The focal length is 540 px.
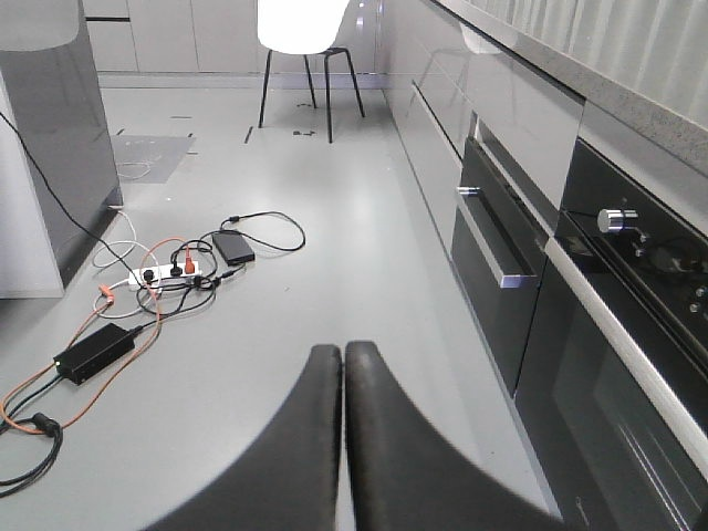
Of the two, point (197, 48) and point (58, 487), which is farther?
point (197, 48)

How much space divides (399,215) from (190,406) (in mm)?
1189

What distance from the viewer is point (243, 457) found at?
0.074 metres

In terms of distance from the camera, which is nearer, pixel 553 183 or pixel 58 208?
pixel 553 183

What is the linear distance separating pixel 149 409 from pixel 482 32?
3.950ft

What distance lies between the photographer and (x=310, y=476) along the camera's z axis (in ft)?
0.227

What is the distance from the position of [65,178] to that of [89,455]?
36.38 inches

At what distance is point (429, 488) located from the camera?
0.216 feet

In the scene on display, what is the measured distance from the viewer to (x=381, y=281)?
1794 mm

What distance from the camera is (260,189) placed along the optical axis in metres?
2.394

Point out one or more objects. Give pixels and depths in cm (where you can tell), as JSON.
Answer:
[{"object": "black built-in oven", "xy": [620, 366]}, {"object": "pale grey floor", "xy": [332, 254], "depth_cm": 193.2}]

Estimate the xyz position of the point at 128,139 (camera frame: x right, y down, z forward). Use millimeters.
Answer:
(-1118, -544, 2906)

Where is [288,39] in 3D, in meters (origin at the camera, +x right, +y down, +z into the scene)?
(-0.271, -1.054, 2.841)

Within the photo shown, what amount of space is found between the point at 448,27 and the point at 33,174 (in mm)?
1281

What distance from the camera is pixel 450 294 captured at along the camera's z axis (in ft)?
5.669

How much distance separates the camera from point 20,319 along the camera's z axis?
1.593 meters

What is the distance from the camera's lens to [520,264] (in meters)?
1.121

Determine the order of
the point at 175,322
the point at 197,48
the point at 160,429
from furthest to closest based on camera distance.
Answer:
the point at 197,48 > the point at 175,322 > the point at 160,429
